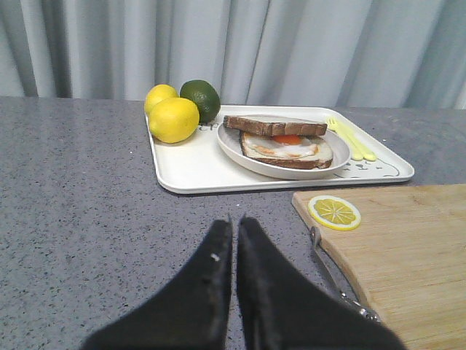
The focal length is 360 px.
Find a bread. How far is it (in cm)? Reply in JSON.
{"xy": [259, 124], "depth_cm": 47.9}
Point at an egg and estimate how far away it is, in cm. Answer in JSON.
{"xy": [264, 145], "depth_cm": 50.2}
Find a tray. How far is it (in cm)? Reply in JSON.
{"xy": [193, 165], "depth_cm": 48.8}
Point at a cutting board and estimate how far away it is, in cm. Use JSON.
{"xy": [402, 260], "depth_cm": 35.2}
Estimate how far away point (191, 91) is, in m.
0.580
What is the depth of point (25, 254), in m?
0.317
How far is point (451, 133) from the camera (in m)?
0.779
